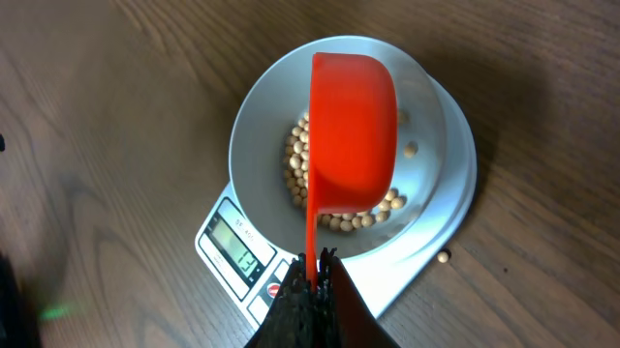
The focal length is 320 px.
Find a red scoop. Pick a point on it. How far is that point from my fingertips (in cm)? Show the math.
Where the fingertips would meet: pixel (306, 287), depth ≈ 9.5 cm
Red scoop: pixel (352, 141), depth ≈ 9.4 cm
Ahead = object depth − fingertip depth = 9.4 − 9.5 = -0.1 cm
Right of the fingertips ≈ 1.4 cm
Down from the fingertips ≈ -4.4 cm
Straight-line distance = √(ahead² + right² + down²) = √((-0.1)² + 1.4² + (-4.4)²) = 4.6 cm
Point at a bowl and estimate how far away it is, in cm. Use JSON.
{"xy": [274, 106], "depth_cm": 20.0}
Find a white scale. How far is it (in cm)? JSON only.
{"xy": [248, 262], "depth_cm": 24.9}
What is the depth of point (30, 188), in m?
0.439
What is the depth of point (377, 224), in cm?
17.9
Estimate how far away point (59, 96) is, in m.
0.444
